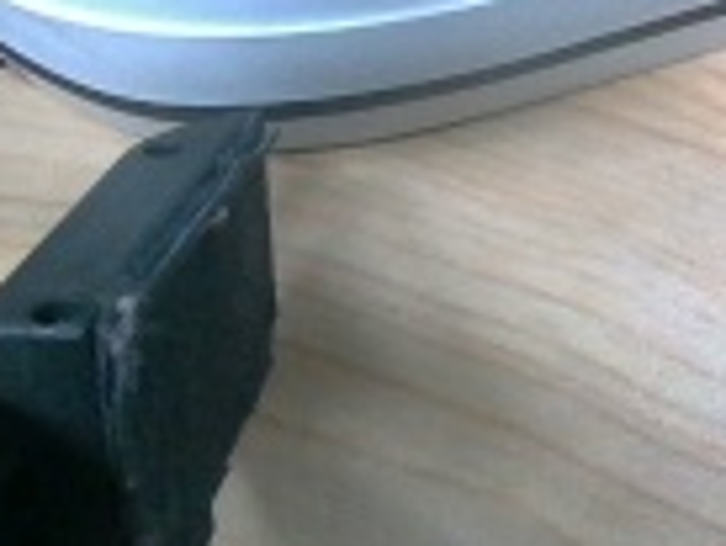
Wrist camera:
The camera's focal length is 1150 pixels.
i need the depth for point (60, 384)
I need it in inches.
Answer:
About 2.9in
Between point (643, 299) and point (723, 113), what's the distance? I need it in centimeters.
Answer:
About 2.5cm
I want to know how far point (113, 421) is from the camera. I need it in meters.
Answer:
About 0.074m
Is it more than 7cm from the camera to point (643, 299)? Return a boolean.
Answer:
True
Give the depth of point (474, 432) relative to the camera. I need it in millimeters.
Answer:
About 135mm
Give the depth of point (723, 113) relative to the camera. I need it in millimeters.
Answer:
About 135mm
